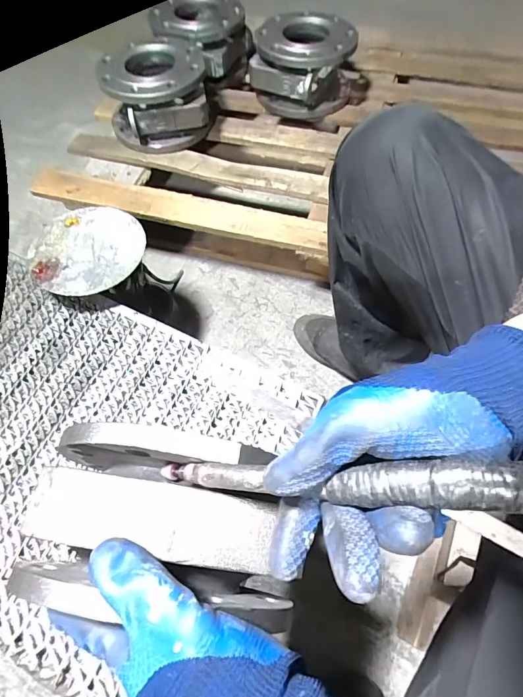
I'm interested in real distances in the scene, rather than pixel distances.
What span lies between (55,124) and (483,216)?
1.153m

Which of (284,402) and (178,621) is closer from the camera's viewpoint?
(178,621)

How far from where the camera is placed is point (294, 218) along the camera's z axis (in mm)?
743

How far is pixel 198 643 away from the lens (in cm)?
20.9

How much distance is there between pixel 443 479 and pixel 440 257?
249mm

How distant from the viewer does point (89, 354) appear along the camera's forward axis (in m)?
0.557

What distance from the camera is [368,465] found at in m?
0.203

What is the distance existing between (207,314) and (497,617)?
65.4cm

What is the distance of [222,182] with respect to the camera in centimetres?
81.9

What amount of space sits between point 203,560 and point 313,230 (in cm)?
61.5

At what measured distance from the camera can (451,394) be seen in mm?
186

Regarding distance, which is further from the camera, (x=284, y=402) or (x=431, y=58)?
(x=431, y=58)

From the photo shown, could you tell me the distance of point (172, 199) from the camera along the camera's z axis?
2.467 feet

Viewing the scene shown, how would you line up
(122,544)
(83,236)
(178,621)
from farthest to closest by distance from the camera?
(83,236) → (122,544) → (178,621)

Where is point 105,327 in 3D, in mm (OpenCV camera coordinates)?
(-223, -30, 574)

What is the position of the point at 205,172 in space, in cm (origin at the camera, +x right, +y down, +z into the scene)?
(-11.1, -34.7, 79.7)

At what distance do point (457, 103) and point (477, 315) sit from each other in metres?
0.830

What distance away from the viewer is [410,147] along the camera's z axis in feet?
1.183

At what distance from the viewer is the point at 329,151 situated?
84.3 centimetres

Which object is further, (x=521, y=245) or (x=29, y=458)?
(x=29, y=458)

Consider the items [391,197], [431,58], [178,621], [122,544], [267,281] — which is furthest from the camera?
[431,58]

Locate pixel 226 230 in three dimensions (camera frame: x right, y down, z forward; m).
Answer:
(-0.066, -0.220, 0.750)

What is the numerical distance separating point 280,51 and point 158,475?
83.6cm
